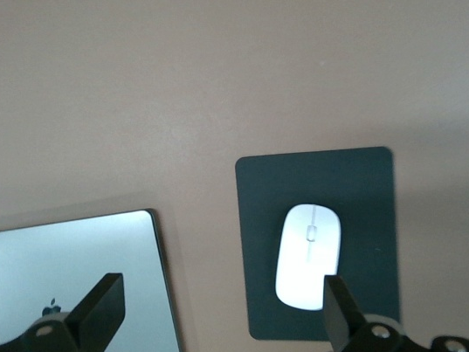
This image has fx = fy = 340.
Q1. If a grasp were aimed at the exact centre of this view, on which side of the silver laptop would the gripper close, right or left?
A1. right

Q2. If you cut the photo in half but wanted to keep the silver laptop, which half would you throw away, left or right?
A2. right

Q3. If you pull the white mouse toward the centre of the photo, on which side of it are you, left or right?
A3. left

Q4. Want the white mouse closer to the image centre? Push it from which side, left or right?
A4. right

